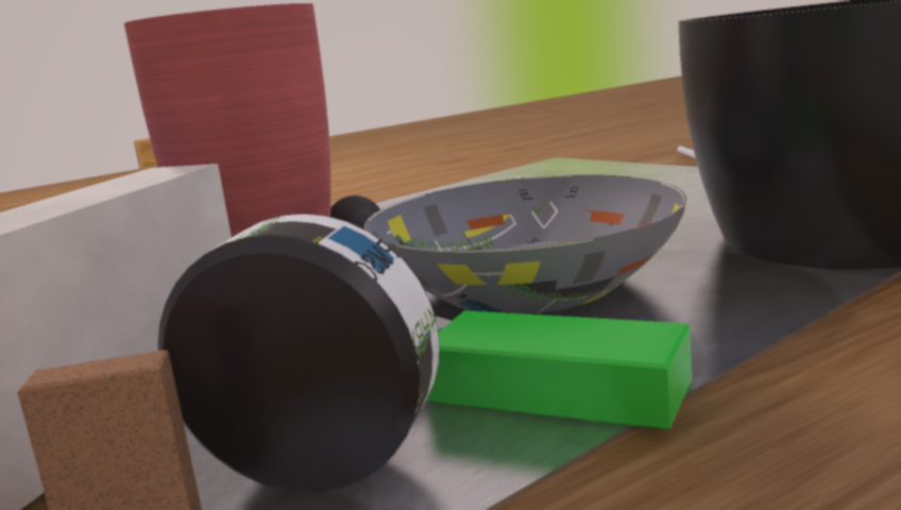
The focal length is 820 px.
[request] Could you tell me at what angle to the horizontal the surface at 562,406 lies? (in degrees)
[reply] About 90°.
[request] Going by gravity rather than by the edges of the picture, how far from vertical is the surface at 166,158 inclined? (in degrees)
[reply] About 6°.
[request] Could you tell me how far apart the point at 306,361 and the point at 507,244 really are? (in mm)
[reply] About 265 millimetres.
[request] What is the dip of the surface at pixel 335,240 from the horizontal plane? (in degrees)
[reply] About 28°.
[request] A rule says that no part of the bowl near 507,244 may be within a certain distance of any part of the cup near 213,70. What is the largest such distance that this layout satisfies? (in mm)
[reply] About 28 millimetres.
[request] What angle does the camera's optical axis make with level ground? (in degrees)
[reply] About 15°.
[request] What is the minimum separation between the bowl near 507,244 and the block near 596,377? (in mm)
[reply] About 26 millimetres.
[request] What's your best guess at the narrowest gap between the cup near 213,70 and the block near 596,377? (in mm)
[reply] About 135 millimetres.
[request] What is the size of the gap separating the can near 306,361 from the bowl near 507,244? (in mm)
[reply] About 90 millimetres.
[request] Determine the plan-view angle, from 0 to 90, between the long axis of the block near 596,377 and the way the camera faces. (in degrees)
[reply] About 62°.
